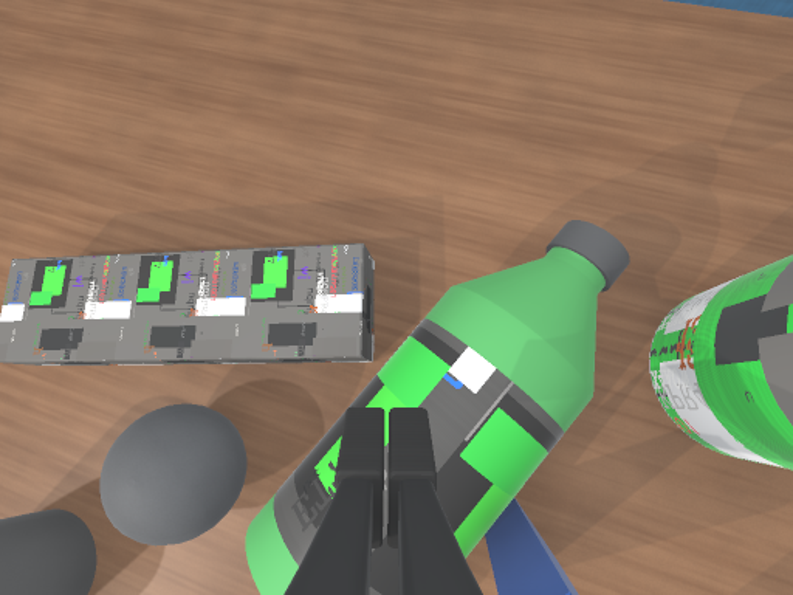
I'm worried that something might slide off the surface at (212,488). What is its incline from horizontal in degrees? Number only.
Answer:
62
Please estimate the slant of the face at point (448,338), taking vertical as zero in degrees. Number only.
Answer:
56
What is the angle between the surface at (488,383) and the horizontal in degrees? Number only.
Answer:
1
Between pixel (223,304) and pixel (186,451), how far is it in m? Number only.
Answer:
0.065
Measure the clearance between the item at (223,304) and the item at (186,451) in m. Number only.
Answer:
0.020
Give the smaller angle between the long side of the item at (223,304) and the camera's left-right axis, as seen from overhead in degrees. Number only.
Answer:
0
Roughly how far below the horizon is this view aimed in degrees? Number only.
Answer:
75
